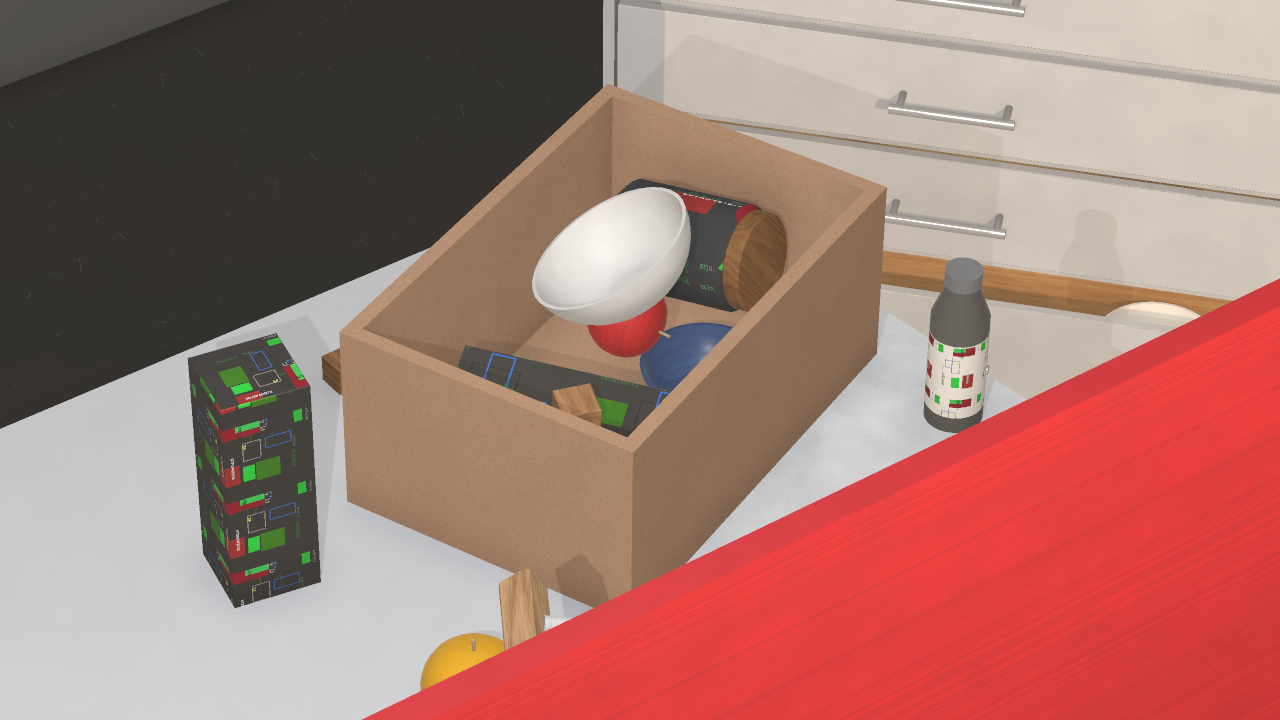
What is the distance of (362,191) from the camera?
491.5 centimetres

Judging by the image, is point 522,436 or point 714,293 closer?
point 522,436

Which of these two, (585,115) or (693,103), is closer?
(585,115)

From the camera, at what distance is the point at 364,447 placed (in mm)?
3108

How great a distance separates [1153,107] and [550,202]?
1098mm

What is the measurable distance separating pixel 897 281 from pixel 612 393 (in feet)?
4.821

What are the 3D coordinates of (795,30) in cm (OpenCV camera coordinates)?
(16.1, -34.2, 420.3)

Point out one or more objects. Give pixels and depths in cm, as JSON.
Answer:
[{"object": "bottle", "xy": [957, 349], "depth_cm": 317.3}, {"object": "box", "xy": [255, 469], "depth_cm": 298.6}]

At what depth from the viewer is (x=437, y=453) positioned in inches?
120.67

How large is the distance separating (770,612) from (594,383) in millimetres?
838

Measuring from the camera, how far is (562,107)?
5052 mm

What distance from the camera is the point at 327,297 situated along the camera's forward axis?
132.03 inches

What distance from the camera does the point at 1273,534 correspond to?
256.2 cm

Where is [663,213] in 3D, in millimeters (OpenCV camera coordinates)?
(19, -116, 3200)

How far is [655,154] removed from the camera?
3.296 metres

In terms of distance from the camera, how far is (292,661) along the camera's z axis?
3.018 m

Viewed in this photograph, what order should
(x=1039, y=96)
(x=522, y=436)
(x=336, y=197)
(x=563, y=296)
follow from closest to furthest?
1. (x=522, y=436)
2. (x=563, y=296)
3. (x=1039, y=96)
4. (x=336, y=197)

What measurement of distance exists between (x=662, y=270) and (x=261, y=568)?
38.3 centimetres
